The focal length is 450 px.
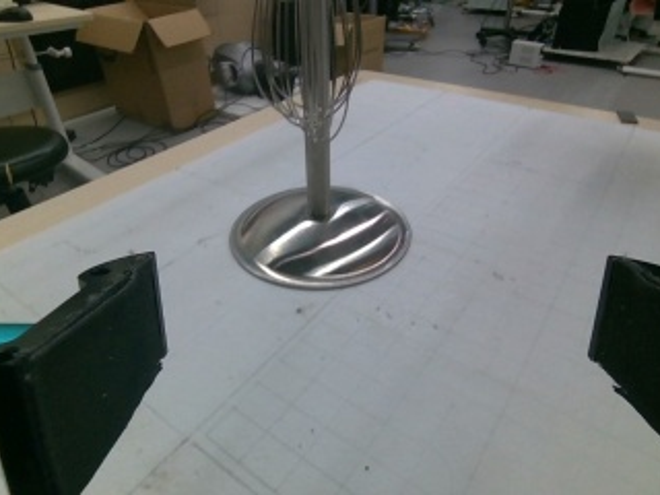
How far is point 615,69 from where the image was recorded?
2.959 m

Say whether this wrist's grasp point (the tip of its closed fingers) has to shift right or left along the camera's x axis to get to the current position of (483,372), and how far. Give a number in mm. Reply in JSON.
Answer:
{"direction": "right", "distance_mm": 79}

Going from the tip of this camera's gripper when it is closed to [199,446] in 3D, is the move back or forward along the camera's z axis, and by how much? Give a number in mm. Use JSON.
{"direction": "forward", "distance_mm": 111}

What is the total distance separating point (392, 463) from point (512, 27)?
4018 millimetres

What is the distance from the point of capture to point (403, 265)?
339 millimetres

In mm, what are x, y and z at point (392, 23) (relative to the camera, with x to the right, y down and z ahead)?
(511, -1816, 3616)

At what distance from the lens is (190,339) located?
0.929 ft

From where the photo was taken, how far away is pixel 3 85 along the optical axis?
5.358 feet

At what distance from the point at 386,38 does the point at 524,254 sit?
3735mm

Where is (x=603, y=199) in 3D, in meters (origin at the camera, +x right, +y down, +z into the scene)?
(0.255, -0.045, 0.414)

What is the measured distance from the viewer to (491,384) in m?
0.251

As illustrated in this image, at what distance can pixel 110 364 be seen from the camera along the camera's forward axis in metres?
0.070

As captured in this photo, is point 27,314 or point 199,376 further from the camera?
point 27,314

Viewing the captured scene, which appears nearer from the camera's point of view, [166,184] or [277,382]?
[277,382]

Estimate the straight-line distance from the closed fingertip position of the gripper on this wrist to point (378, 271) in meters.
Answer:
0.219

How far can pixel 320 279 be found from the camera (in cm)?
32.1

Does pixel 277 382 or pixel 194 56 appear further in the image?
pixel 194 56

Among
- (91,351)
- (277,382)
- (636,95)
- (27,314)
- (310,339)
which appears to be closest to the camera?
(91,351)

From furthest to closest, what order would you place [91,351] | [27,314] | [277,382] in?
[27,314] → [277,382] → [91,351]

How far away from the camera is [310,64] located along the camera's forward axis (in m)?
0.295

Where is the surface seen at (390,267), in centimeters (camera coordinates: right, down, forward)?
(4.6, 1.5, 33.6)

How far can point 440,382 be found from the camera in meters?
0.253

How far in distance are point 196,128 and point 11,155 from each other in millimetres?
1296

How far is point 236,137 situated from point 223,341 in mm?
332

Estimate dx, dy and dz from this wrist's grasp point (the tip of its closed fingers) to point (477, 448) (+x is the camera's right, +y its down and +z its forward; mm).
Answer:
(63, 92, 107)

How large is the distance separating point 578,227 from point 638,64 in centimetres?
341.2

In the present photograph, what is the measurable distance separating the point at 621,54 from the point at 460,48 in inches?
43.40
